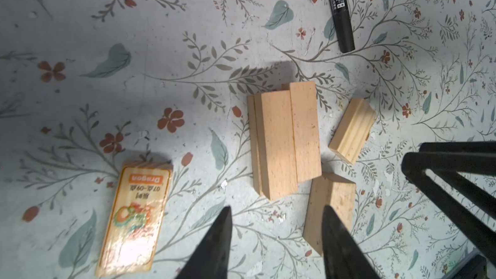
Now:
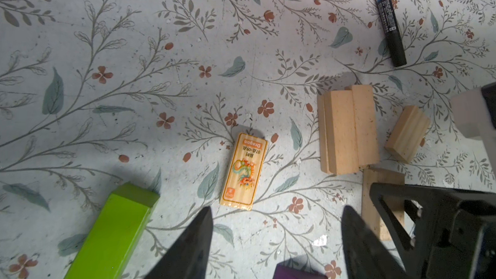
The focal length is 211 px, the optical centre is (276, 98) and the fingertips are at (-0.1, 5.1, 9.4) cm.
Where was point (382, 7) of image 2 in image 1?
out of view
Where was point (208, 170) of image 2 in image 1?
[76, 225]
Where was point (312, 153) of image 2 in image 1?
[242, 170]
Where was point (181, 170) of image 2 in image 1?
[21, 236]
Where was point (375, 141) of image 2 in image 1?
[317, 150]
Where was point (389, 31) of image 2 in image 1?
[337, 8]
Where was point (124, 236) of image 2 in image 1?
out of view
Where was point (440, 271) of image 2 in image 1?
out of view
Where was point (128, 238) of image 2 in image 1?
out of view
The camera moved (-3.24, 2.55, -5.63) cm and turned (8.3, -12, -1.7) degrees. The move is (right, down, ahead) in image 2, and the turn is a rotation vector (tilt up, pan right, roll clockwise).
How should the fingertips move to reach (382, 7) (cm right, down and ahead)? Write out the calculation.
In image 1: out of view, so can't triangulate
Depth: about 25.9 cm
Right of the camera: about 13.0 cm
Down from the camera: about -10.4 cm
Offset = (right, down, depth) - fingertips = (13.0, -10.4, 25.9) - (-0.1, 5.1, 9.4) = (13.1, -15.5, 16.5) cm
Between the fingers? no
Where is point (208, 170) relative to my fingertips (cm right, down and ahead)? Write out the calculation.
In image 1: (76, 225)
Lens distortion: small
Without the rotation = (76, 225) rotated by (-8.3, 12, 1.7) degrees = (130, 240)
Parallax in x = 130 - 208 = -78 px
Pixels from centre = 130 - 276 = -146 px
Depth = (focal length * move right - pixels from centre * move ahead) / parallax = (211 * (-3.24) - (-146) * (-5.63)) / (-78) = (-683.64 - 821.98) / (-78) = -1505.62 / (-78) = 19.3 cm
Right of the camera: about -6.3 cm
Down from the camera: about 6.2 cm
Offset = (right, down, depth) - fingertips = (-6.3, 6.2, 19.3) - (-0.1, 5.1, 9.4) = (-6.2, 1.1, 9.9) cm
Between the fingers? no
